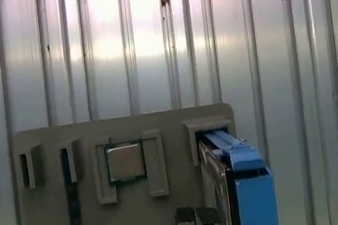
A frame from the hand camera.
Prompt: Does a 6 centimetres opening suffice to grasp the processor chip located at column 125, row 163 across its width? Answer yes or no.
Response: yes

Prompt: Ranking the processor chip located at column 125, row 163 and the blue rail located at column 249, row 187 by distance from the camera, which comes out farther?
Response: the processor chip

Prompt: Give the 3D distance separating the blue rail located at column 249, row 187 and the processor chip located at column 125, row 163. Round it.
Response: about 16 centimetres

